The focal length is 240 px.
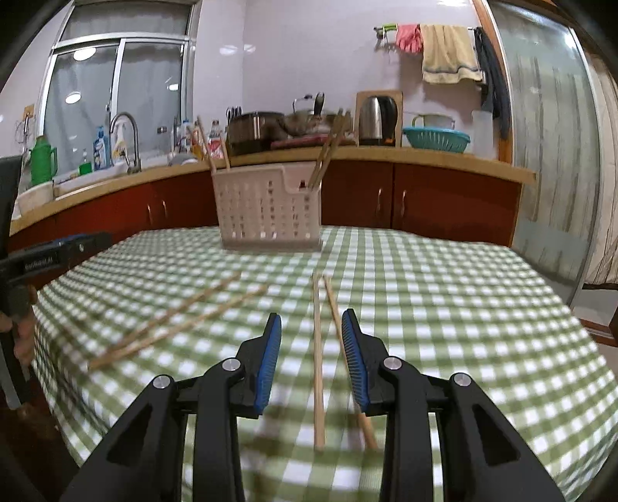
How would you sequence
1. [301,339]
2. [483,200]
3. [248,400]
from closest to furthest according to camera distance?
[248,400] < [301,339] < [483,200]

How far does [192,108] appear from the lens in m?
1.198

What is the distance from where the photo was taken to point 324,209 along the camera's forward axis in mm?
788

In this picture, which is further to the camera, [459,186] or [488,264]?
[459,186]

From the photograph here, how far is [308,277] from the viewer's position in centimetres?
32.2

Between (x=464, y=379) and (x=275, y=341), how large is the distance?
0.082 m

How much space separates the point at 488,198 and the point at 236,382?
0.667 metres

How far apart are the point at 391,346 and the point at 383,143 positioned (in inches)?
31.17

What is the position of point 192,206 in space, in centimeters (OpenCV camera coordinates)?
(-48.2, -22.2, 87.0)

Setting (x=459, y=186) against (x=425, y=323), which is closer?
(x=425, y=323)

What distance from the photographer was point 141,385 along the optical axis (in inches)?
5.65

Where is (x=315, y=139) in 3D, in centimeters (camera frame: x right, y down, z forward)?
(1.8, -47.4, 84.6)

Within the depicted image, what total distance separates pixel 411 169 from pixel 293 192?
40.2 cm

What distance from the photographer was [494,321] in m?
0.205

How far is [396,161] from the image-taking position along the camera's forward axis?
1.897ft

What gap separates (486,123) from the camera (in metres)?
0.594

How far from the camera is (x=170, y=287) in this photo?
0.301 m

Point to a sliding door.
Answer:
[556,154]
